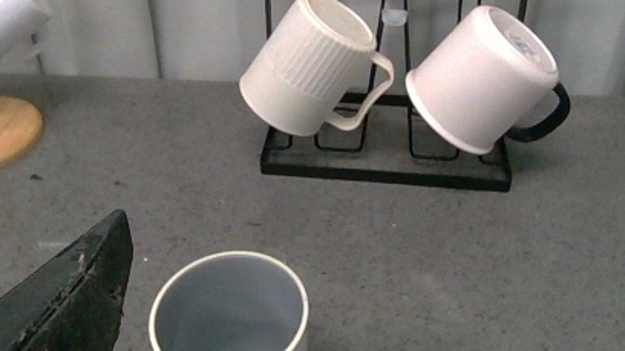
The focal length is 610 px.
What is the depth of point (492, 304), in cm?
43.3
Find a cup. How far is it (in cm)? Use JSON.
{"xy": [490, 71], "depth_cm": 45.3}
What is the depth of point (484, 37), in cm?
45.5
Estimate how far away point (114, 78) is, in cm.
71.4
